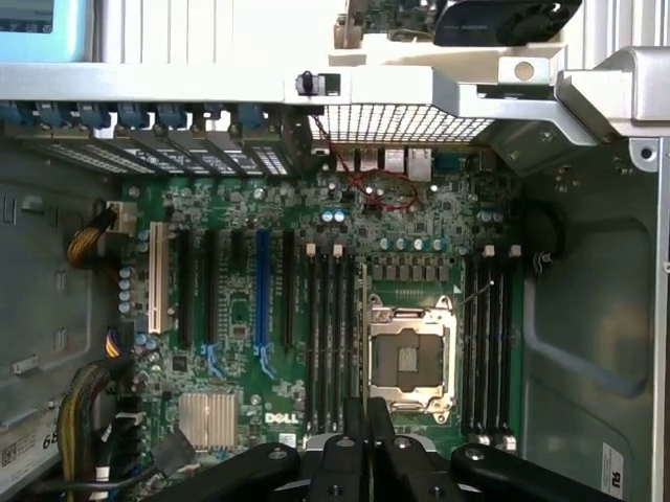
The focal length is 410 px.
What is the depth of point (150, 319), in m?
0.316
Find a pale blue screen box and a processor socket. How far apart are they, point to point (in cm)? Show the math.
Pale blue screen box: pixel (40, 30), depth ≈ 31.3 cm
Processor socket: pixel (410, 340), depth ≈ 32.8 cm
Gap in the image plane ≈ 37.4 cm
Depth gap = 32.8 − 31.3 = 1.5 cm
Distance = √(gap in the image plane² + depth gap²) = √(37.4² + 1.5²) = 37.4 cm
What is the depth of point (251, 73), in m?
0.178
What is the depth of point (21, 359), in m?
0.238
